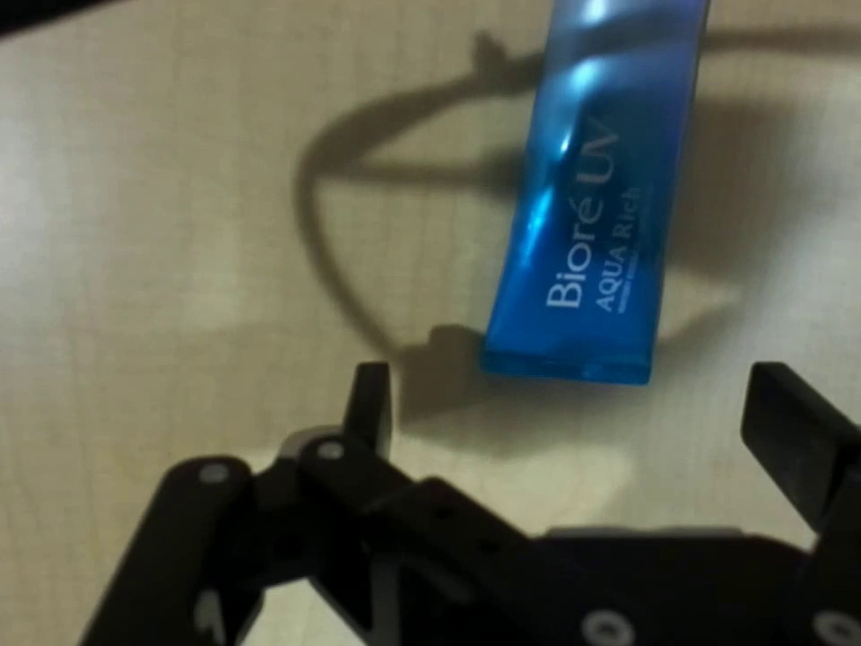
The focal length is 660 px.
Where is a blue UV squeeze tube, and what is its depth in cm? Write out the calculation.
Pixel: (578, 292)
Edges: (525, 174), (672, 197)
Apparent size = √((672 - 525)² + (197 - 174)²) = 149 px
Physical size ≈ 4.2 cm
Distance = focal length · physical size / apparent size = 660 · 4.2 / 149 = 18.6 cm
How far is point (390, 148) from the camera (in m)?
0.19
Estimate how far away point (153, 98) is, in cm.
17.4
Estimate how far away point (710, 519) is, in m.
0.24
